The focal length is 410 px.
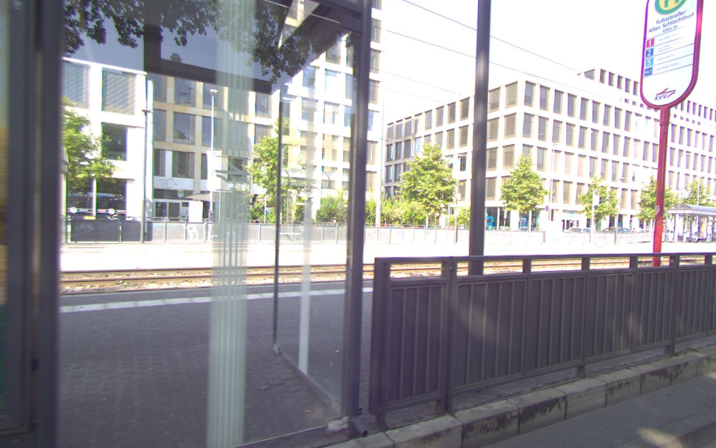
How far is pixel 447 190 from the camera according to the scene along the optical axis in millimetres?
34510

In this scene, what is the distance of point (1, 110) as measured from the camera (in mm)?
1531

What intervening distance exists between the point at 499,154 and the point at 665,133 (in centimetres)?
3615

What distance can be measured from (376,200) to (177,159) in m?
21.9

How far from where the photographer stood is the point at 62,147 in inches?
64.0

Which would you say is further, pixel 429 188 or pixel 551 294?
pixel 429 188

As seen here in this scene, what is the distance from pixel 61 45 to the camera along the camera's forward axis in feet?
5.14

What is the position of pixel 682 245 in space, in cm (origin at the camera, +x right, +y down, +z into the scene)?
(2072, 133, 2602)

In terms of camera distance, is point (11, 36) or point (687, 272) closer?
point (11, 36)

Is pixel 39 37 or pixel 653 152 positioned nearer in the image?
pixel 39 37

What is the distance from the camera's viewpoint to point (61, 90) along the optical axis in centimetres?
158

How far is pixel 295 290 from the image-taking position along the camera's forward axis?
5867mm

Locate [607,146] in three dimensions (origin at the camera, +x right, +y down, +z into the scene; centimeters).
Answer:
(3640, -1081, 5963)

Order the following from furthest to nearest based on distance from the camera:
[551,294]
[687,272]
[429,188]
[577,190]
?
[577,190] → [429,188] → [687,272] → [551,294]

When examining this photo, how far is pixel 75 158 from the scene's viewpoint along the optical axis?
165cm

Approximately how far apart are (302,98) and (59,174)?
1.64m

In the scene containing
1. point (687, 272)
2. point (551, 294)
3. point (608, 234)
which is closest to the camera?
point (551, 294)

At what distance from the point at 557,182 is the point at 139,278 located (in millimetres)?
55534

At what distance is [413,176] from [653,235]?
773 inches

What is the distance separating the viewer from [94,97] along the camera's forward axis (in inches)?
66.0

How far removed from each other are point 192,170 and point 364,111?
43.9 metres

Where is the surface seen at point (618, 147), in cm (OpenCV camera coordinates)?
(3877, -1092, 6094)

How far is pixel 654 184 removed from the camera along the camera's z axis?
174ft
